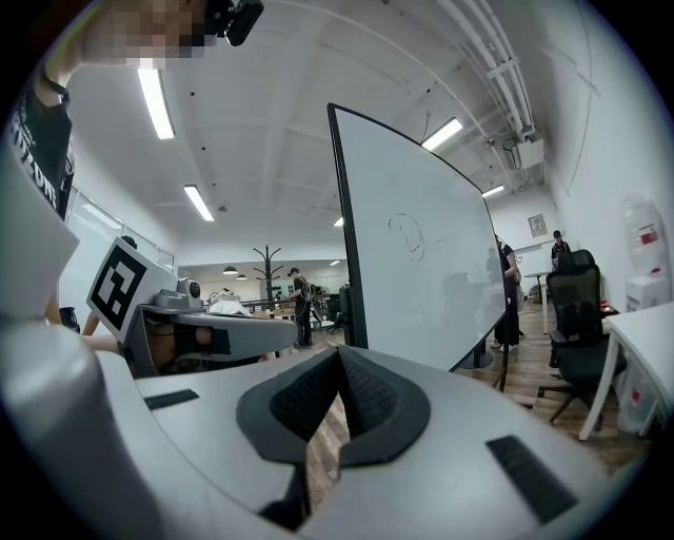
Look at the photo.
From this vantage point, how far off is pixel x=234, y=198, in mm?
3625 mm

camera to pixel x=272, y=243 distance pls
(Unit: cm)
494.2 cm

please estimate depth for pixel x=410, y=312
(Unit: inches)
14.1 in

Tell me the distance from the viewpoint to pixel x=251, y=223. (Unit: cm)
467.7 cm

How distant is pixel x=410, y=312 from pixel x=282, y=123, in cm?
323.8 cm

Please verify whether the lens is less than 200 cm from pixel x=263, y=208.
no

